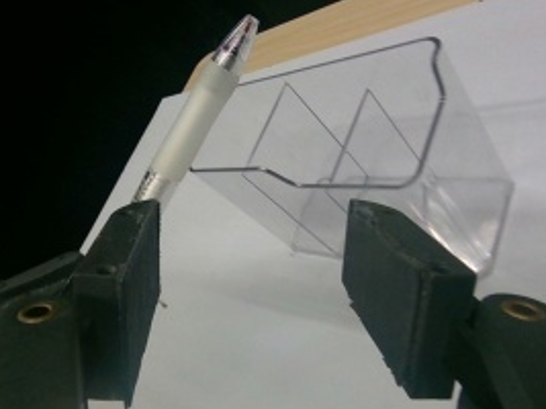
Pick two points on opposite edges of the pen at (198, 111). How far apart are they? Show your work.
True size ≈ 1.1 cm
Endpoints: (184, 103), (214, 120)
Apparent size = sqrt((214 - 184)^2 + (120 - 103)^2) = 34 px
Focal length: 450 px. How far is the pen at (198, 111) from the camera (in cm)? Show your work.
Depth = focal length * true size / apparent size = 450 * 1.1 / 34 = 14.6 cm
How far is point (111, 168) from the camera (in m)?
1.271
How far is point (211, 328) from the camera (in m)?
0.322
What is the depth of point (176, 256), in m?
0.397
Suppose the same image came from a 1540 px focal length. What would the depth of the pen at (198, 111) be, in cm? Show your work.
Depth = focal length * true size / apparent size = 1540 * 1.1 / 34 = 49.8 cm
